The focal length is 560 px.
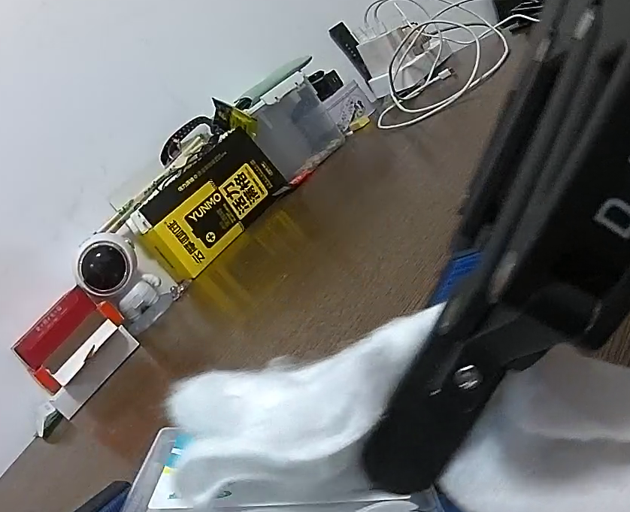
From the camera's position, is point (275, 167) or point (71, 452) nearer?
point (71, 452)

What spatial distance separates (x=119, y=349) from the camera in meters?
0.577

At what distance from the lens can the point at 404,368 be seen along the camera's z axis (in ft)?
0.348

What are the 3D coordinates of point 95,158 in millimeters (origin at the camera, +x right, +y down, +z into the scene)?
(-294, -141, 711)

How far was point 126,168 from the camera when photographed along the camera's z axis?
2.405ft

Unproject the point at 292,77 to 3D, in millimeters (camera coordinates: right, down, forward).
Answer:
(-28, -255, 762)

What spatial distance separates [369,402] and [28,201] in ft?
2.220

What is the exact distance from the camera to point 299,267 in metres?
0.429

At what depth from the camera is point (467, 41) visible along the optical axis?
929 mm

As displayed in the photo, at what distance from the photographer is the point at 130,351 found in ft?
1.917

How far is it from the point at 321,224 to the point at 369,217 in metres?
0.085

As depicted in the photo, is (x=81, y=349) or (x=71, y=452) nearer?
(x=71, y=452)

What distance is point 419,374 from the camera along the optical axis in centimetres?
10.2

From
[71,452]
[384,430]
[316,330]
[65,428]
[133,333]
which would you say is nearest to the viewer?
[384,430]

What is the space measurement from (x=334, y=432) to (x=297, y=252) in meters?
0.362

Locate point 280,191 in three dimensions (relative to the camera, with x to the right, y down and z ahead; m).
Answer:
(-0.045, -0.088, 0.752)

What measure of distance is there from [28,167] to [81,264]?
0.549 ft

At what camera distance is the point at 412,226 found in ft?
1.125

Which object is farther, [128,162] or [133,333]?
[128,162]

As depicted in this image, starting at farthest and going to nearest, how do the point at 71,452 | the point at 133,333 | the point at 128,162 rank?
the point at 128,162
the point at 133,333
the point at 71,452

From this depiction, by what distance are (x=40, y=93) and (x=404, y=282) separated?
62.0cm

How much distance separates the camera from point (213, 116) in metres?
0.771

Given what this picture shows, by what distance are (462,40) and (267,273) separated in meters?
0.676
